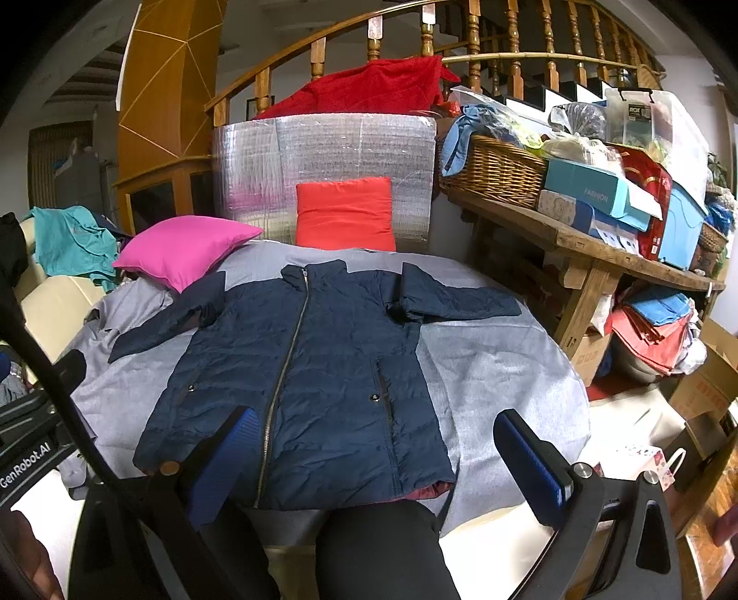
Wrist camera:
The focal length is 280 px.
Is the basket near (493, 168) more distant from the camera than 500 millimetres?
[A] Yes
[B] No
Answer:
[A]
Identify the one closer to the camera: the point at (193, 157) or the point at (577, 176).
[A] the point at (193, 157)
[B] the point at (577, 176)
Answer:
[B]
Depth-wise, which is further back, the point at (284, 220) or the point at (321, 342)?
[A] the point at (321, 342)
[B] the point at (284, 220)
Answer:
[B]
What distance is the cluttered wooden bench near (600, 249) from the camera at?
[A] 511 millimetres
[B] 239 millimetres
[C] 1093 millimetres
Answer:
[A]
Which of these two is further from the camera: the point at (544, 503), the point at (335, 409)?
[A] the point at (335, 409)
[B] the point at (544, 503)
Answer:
[A]
